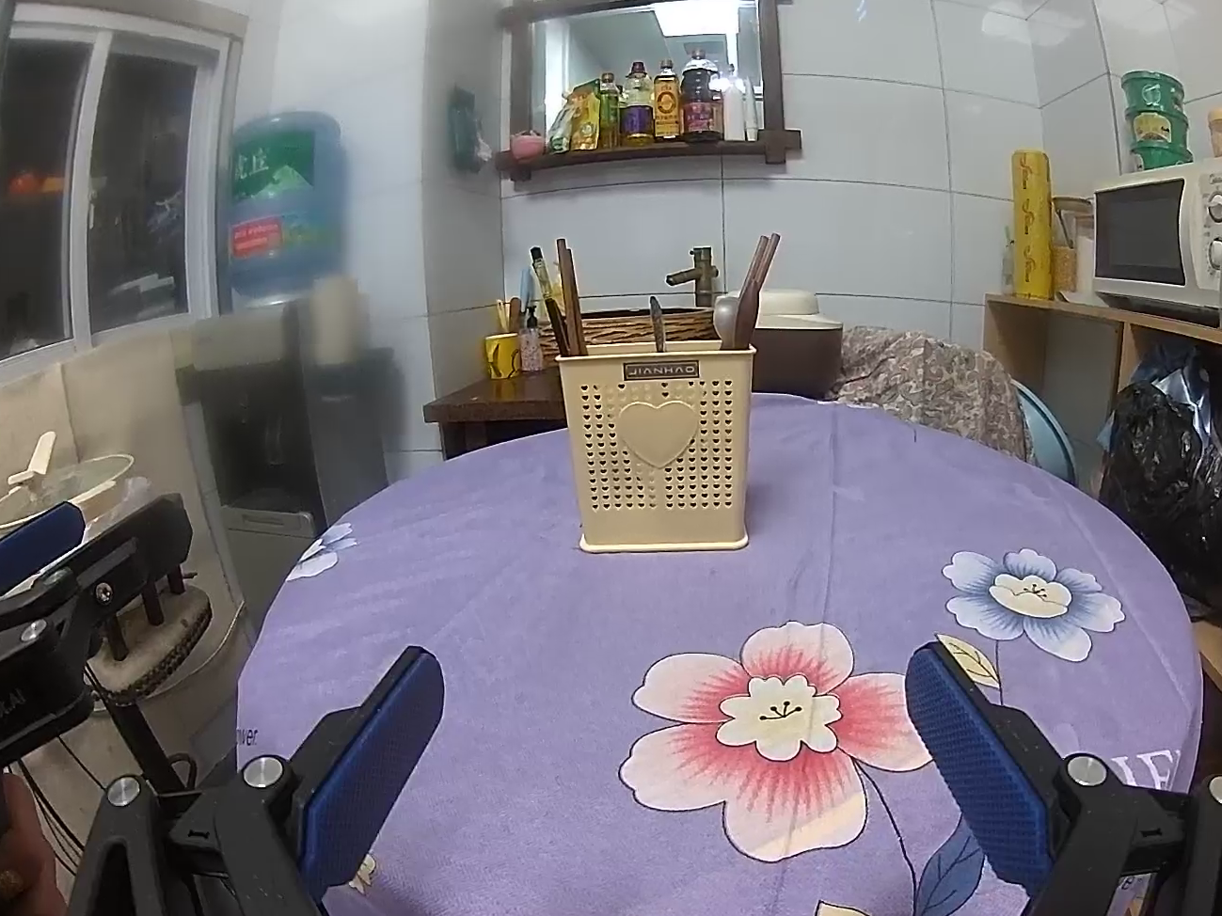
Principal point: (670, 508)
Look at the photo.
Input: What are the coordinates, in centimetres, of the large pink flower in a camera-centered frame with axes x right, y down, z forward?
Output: [4.6, 12.2, 26.0]
